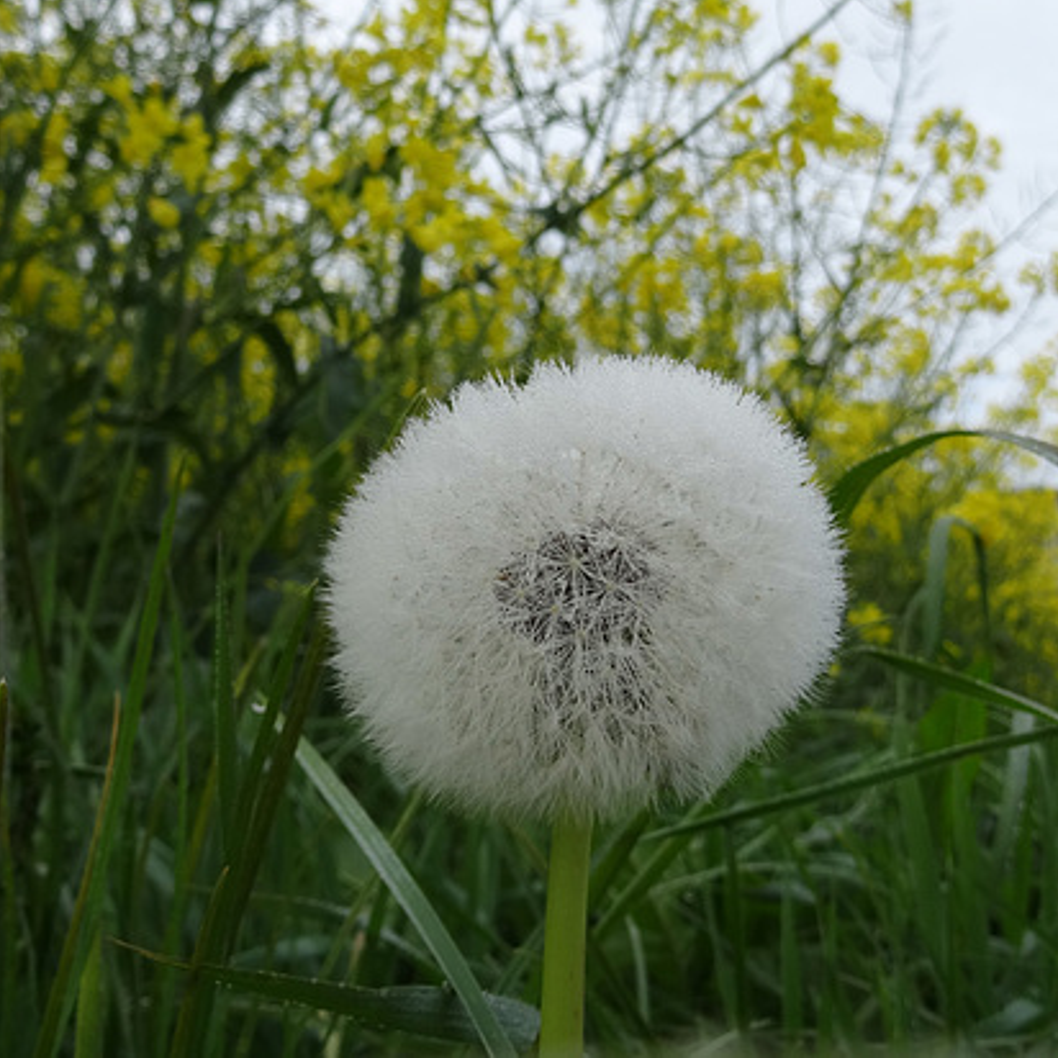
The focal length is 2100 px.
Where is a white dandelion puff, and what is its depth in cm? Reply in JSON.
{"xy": [584, 591], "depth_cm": 20.8}
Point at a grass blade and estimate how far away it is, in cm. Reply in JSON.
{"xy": [936, 758], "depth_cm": 26.0}
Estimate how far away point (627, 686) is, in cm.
20.8
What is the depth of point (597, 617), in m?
0.21
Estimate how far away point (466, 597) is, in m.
0.21
